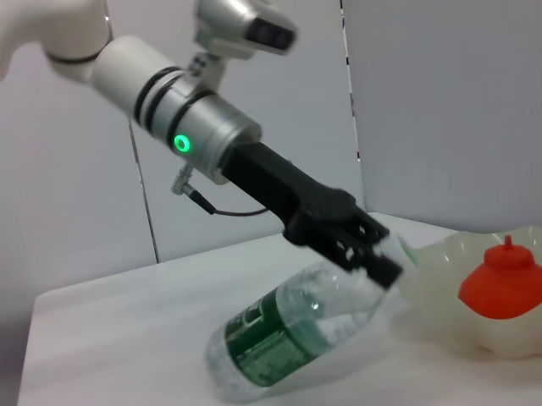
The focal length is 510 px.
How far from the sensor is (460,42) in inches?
27.59

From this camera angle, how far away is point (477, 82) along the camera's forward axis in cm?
69.0

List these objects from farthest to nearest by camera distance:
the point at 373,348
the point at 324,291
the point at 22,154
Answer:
the point at 22,154
the point at 373,348
the point at 324,291

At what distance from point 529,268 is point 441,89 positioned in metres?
0.400

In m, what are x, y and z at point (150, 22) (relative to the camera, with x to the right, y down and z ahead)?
(-0.191, -0.275, 0.781)

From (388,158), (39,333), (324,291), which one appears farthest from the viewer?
(388,158)

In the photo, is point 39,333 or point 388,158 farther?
point 388,158

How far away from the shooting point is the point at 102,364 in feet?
1.640

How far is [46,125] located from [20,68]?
0.082m

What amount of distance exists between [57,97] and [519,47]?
2.029 ft

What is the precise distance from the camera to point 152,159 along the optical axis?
808mm

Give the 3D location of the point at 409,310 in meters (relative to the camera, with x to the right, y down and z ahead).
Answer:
(0.133, 0.107, 0.515)

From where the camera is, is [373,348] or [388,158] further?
[388,158]

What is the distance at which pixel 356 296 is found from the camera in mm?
369

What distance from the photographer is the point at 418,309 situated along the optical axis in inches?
20.16

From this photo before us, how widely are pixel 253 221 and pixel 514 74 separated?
463 millimetres

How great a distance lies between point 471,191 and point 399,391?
17.01 inches

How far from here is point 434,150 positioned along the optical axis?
0.788 m

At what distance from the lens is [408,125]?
0.828m

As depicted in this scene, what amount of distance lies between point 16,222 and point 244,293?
0.357 metres

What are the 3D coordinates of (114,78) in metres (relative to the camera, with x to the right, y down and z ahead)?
(-0.121, -0.094, 0.386)

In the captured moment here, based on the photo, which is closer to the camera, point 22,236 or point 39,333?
point 39,333

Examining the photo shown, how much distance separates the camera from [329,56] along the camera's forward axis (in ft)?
3.014
